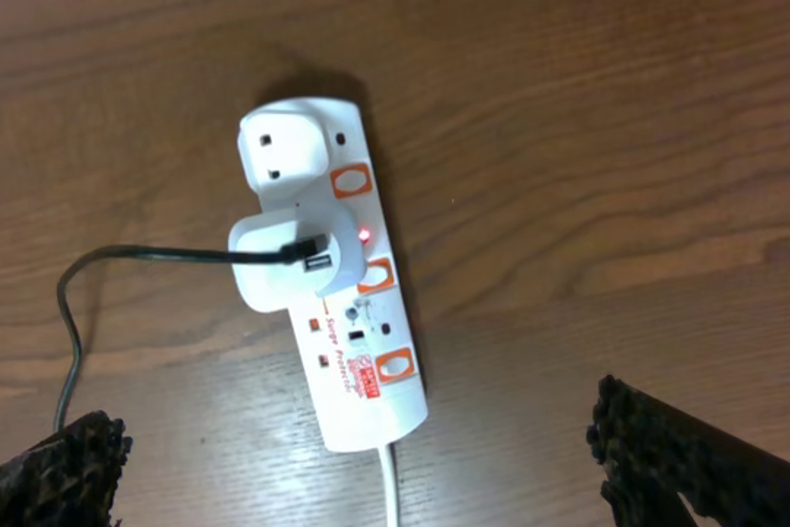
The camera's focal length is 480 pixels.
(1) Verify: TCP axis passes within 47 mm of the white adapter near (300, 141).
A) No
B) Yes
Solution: B
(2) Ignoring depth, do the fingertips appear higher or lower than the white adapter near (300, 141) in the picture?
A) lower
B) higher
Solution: A
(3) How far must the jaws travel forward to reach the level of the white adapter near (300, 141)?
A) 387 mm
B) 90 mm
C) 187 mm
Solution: C
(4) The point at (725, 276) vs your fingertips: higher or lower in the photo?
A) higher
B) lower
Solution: A
